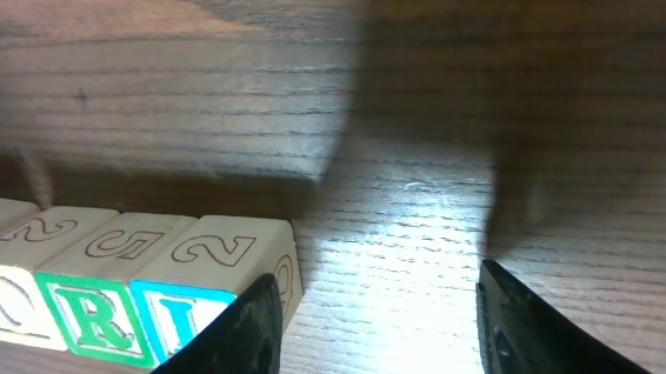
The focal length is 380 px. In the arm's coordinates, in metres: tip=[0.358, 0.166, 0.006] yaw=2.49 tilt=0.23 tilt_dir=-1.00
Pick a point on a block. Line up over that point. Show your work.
Block: at (232, 248)
Going straight down, the gripper lands at: (380, 263)
Gap right in the picture: about -0.037 m
Gap up in the picture: about 0.009 m
Picture right, in the arm's axes = (cos(yaw), sin(yaw)) = (cos(2.49), sin(2.49)) = (-0.795, 0.606)
Picture up, in the arm's axes = (-sin(yaw), cos(yaw)) = (-0.606, -0.795)
Move = gap right * picture right + gap up * picture up = -0.037 * (-0.795, 0.606) + 0.009 * (-0.606, -0.795) = (0.024, -0.030) m
Target = tip + move = (0.358, 0.166) + (0.024, -0.030) = (0.382, 0.136) m
Distance to move = sqrt(0.024^2 + (-0.030)^2) = 0.038 m
Lined up to begin with (within 0.02 m)? 0.038 >= 0.02, so no
